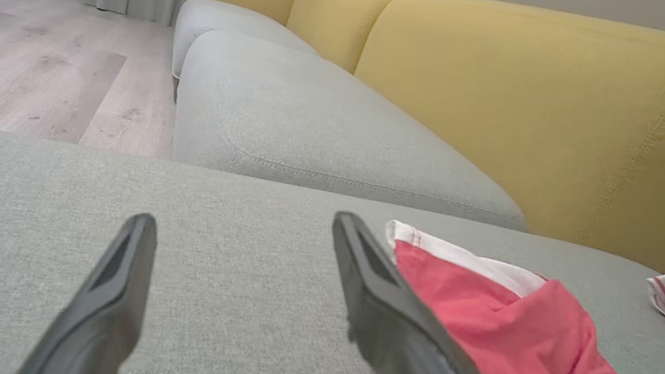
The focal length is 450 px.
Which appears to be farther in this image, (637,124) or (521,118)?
(521,118)

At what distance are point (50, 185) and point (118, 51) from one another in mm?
2121

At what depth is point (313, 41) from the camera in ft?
7.029

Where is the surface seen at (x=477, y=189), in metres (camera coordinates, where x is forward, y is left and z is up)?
(0.796, -0.232, -0.004)

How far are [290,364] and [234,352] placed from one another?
1.15 inches

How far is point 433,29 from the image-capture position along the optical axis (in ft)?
4.287

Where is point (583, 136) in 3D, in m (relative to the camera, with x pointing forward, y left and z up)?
(0.826, -0.407, 0.084)

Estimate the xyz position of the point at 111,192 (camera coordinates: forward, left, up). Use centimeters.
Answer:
(30.7, 16.1, -0.4)

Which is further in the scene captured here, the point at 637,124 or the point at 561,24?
the point at 561,24

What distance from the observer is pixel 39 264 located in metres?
0.215

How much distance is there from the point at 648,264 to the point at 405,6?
3.318 feet

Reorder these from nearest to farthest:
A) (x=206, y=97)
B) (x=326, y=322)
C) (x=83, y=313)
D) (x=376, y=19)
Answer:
(x=83, y=313), (x=326, y=322), (x=206, y=97), (x=376, y=19)

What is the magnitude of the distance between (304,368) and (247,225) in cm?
13.2

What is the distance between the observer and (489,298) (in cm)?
28.1

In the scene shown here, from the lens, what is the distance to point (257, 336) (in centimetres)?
23.3

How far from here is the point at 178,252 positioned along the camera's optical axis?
0.270 m

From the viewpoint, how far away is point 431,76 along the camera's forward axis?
126.1 centimetres

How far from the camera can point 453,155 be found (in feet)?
3.021

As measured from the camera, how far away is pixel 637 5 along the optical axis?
1.160 meters

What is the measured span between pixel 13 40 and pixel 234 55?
1294mm

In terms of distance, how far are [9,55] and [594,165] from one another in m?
1.870

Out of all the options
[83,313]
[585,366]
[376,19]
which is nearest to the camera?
[83,313]

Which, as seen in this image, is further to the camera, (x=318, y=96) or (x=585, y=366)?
(x=318, y=96)
